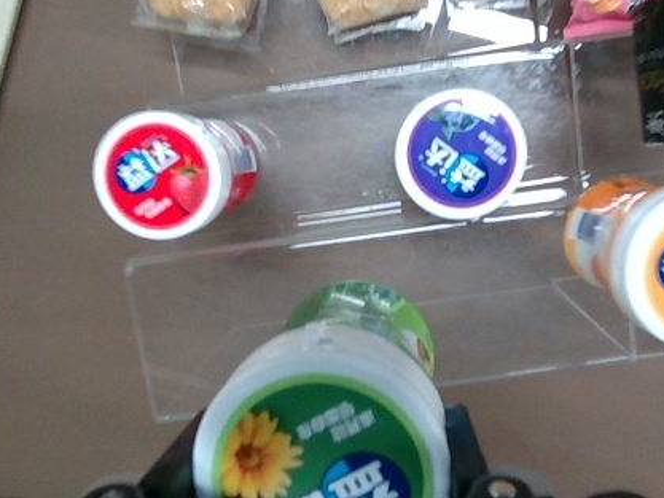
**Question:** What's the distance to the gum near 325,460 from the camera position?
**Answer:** 12.5 cm.

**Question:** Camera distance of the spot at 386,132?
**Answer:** 41.2 cm.

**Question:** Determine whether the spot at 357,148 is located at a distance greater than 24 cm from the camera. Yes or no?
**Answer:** Yes.

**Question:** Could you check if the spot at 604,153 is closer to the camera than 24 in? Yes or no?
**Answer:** Yes.

